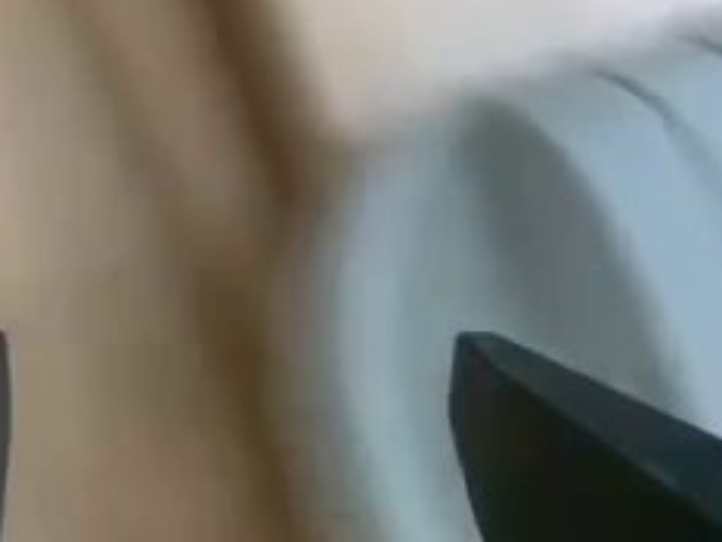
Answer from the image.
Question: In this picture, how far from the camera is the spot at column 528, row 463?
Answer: 9.5 cm

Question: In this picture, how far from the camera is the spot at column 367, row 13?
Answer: 23.2 cm

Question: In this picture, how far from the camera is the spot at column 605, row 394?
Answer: 9.5 cm

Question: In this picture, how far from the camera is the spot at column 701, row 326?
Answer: 20.6 cm

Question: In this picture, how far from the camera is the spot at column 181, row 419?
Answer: 23.5 cm

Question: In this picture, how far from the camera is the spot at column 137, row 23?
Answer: 24.5 cm

